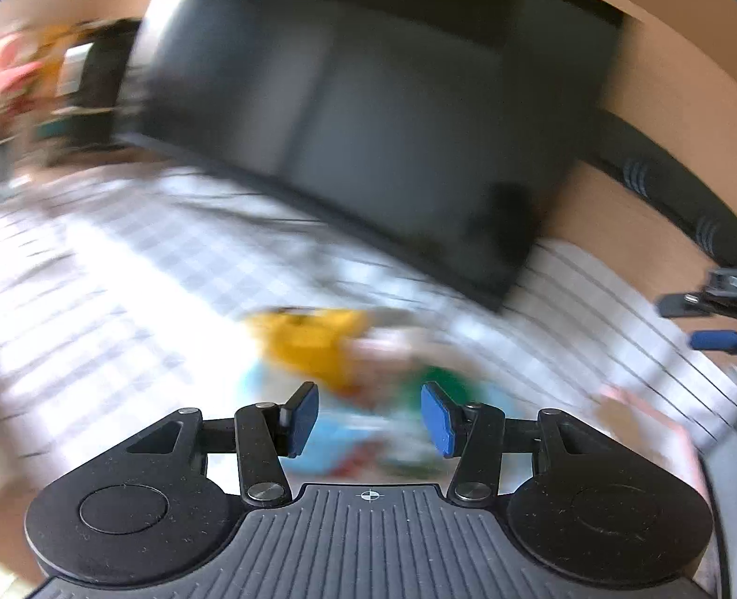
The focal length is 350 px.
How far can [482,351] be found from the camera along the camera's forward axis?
17.05 inches

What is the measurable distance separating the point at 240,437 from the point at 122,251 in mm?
370

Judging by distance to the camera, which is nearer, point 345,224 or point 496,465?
point 496,465

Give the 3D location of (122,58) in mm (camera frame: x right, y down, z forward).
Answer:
(-444, -436, 398)

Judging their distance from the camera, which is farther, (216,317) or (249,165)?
(249,165)

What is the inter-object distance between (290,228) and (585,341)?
0.450 meters

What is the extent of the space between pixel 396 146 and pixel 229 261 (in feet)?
0.728

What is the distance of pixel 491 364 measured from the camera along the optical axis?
43.0 centimetres

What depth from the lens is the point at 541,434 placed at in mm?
79

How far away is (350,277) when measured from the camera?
47.8cm

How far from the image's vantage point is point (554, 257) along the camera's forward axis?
443 millimetres

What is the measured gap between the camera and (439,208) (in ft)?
1.187

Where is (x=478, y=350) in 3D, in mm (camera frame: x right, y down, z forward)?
(141, 65, 434)

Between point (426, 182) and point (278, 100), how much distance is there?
215mm

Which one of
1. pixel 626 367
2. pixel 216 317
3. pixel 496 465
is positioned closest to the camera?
pixel 496 465

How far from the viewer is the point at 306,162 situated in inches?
15.75

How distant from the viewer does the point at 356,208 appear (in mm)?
399

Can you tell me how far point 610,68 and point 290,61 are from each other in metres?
0.369

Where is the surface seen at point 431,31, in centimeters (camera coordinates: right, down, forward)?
(6.7, -28.7, 29.1)

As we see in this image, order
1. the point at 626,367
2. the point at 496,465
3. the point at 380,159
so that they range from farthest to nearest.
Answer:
the point at 626,367 > the point at 380,159 > the point at 496,465

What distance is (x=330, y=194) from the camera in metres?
0.405

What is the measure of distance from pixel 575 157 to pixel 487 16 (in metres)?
0.177

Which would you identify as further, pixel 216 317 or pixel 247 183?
pixel 247 183
